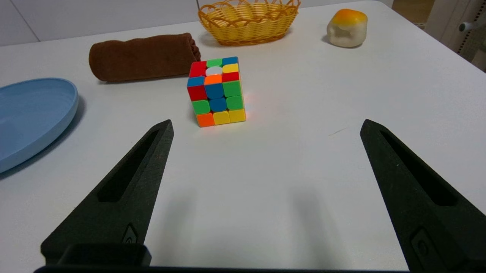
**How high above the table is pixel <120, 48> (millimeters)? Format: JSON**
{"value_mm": 53}

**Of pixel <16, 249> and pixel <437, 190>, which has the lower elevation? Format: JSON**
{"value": "pixel <16, 249>"}

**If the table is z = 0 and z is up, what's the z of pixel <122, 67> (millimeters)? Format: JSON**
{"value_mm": 30}

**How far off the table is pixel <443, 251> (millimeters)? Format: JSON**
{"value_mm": 115}

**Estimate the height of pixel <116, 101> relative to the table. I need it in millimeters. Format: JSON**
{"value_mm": 0}

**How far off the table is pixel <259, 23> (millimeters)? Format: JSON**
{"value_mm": 40}

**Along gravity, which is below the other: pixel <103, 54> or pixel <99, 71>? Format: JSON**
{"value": "pixel <99, 71>"}

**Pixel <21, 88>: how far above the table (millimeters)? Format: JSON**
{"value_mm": 22}

